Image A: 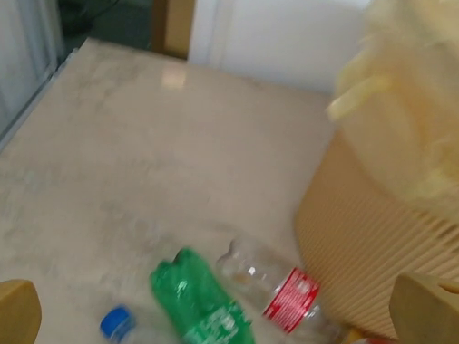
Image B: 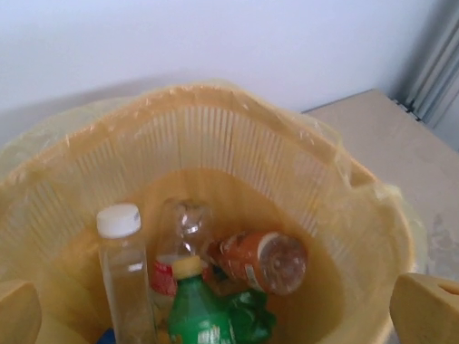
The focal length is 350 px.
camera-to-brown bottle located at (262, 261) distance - 33.2 centimeters
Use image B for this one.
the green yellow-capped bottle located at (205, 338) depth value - 31.1 centimeters
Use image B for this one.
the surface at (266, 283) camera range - 33.1 centimeters
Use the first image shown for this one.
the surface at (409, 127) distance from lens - 22.9 centimeters
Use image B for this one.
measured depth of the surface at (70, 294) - 31.0 centimeters
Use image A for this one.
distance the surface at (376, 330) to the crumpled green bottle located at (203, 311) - 16.9 centimeters
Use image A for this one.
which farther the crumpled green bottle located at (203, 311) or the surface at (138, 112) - The surface at (138, 112)
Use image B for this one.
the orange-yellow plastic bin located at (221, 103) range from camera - 31.8 centimeters
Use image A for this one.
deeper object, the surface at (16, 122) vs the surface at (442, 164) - The surface at (16, 122)
